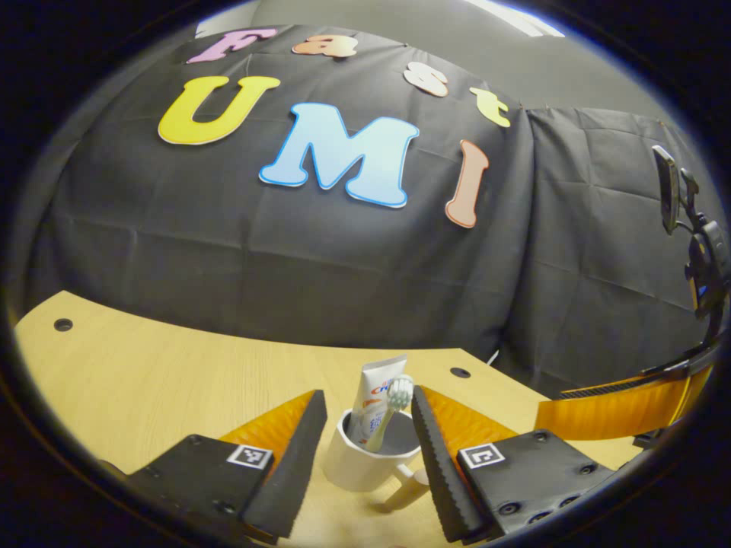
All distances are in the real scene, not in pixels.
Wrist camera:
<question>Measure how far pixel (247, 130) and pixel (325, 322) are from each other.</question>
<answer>26 inches.</answer>
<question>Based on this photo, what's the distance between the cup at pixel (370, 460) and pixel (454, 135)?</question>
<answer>39 inches.</answer>
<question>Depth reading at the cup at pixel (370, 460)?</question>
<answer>6 inches.</answer>
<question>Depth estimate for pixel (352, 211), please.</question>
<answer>26 inches.</answer>
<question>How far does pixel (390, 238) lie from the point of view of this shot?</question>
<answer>27 inches.</answer>
